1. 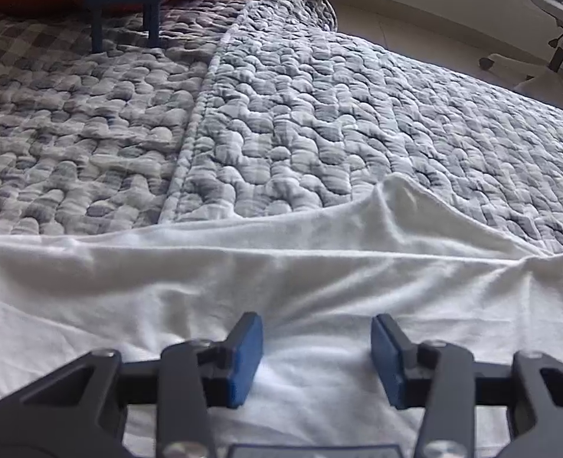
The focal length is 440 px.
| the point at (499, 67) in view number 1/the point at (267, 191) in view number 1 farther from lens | the point at (499, 67) in view number 1 |
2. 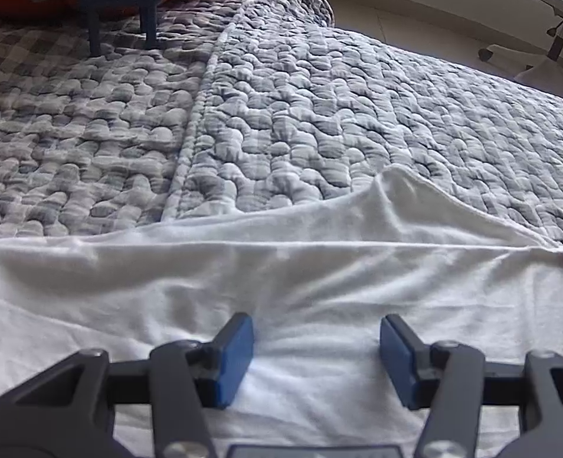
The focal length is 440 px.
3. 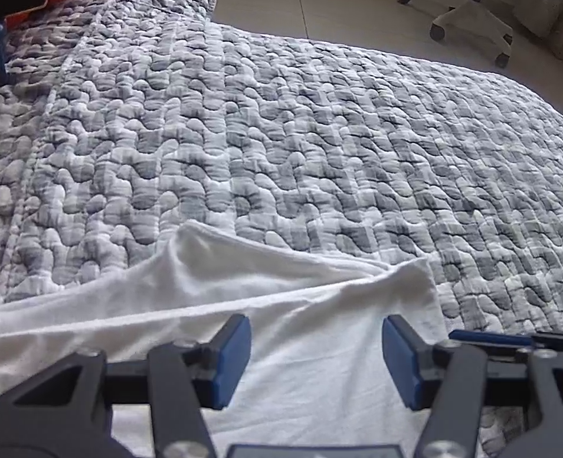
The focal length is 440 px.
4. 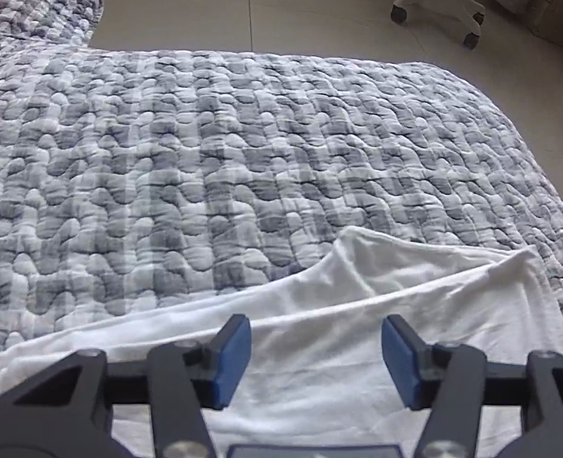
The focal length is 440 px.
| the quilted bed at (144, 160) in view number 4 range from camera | 0.29 m |
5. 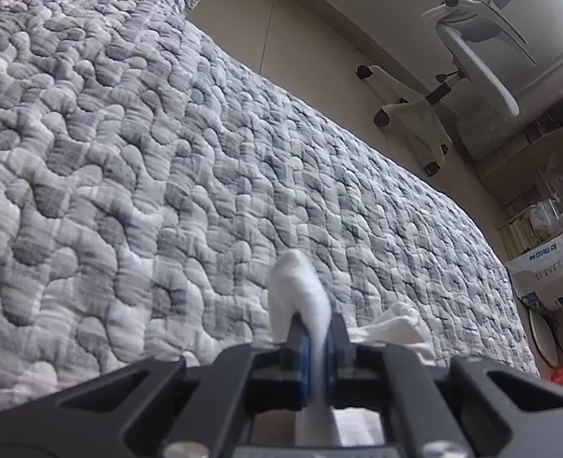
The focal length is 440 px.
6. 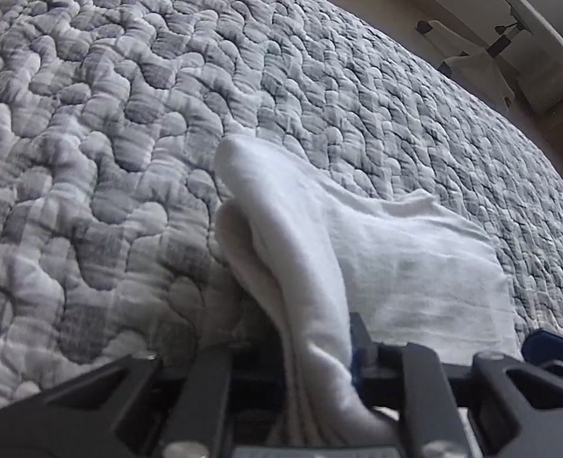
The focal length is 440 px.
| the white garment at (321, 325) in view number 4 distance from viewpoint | 0.23 m |
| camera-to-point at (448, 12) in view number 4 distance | 1.54 m |
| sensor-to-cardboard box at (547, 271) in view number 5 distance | 1.64 m |
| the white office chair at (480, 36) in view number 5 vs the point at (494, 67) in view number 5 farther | the point at (494, 67) in view number 5 |
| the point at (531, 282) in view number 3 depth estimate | 0.30 m |
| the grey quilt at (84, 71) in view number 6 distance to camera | 0.18 m |
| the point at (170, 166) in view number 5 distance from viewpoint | 0.24 m |
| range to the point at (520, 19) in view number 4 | 1.92 m |
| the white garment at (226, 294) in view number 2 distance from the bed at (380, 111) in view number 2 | 0.20 m |
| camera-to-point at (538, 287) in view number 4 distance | 0.26 m |
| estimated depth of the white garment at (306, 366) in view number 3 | 0.21 m |
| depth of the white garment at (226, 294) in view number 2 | 0.17 m |
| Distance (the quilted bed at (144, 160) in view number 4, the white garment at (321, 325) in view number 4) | 0.16 m |
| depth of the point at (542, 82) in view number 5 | 1.98 m |
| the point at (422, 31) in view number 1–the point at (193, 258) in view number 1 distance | 2.22 m |
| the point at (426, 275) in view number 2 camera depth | 0.19 m |
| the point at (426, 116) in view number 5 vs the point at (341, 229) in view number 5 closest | the point at (341, 229) in view number 5 |
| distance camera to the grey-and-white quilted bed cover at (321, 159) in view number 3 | 0.33 m |
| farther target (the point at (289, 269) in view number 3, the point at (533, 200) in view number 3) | the point at (533, 200) in view number 3 |
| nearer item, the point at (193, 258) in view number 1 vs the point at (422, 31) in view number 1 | the point at (193, 258) in view number 1 |
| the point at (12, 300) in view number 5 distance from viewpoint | 0.14 m |
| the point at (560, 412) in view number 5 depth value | 0.06 m |
